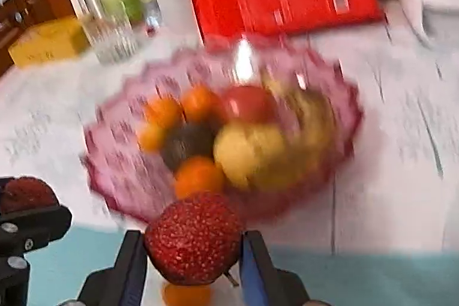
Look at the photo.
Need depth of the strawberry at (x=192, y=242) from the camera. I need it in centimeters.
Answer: 10.9cm
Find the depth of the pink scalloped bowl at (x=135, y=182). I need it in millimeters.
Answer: 362mm
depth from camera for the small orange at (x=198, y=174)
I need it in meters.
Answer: 0.313m
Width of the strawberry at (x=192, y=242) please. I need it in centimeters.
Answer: 3.1cm
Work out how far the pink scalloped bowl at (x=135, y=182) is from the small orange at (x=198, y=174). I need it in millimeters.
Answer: 80mm
